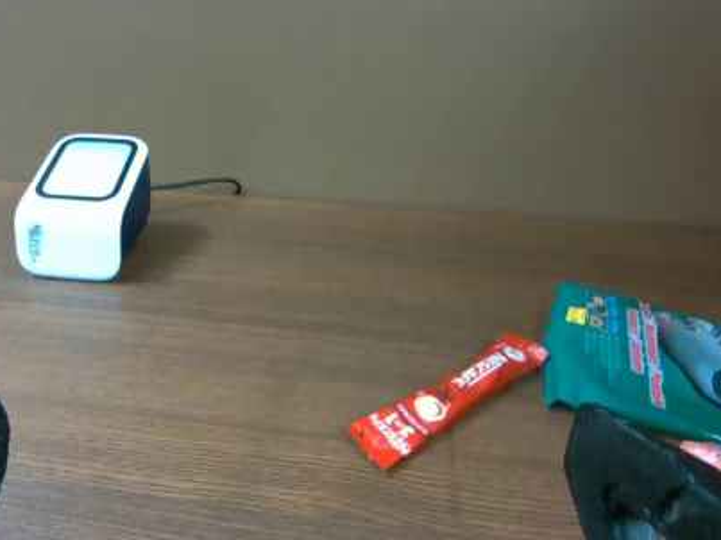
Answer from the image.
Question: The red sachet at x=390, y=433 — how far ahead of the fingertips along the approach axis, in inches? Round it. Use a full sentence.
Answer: Measured along the approach axis, the fingertips are short of the red sachet at x=390, y=433 by 7 inches.

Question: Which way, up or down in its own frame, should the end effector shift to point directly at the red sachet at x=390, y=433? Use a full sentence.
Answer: To aim directly at the red sachet at x=390, y=433, the end effector must shift, in its own frame, down.

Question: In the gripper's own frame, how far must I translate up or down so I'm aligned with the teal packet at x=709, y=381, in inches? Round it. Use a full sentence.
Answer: The gripper's vertical error to the teal packet at x=709, y=381, expressed in its own frame, is 7 inches down.

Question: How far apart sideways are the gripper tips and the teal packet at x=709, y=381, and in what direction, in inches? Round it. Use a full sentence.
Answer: Centering the tool tip on the teal packet at x=709, y=381 calls for a sideways translation of 10 inches right.

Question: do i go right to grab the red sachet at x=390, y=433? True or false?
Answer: true

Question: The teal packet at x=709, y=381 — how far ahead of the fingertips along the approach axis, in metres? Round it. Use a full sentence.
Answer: Only counting the approach direction, the teal packet at x=709, y=381 is forward of the fingertip plane by 0.21 metres.

